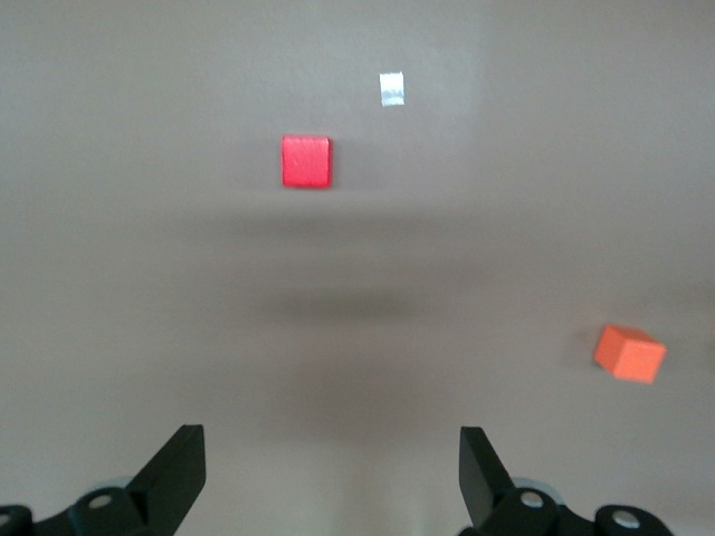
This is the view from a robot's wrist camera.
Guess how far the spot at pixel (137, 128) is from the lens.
467 mm

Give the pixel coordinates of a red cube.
(307, 161)

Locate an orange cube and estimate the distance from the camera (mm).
(630, 354), 507 mm

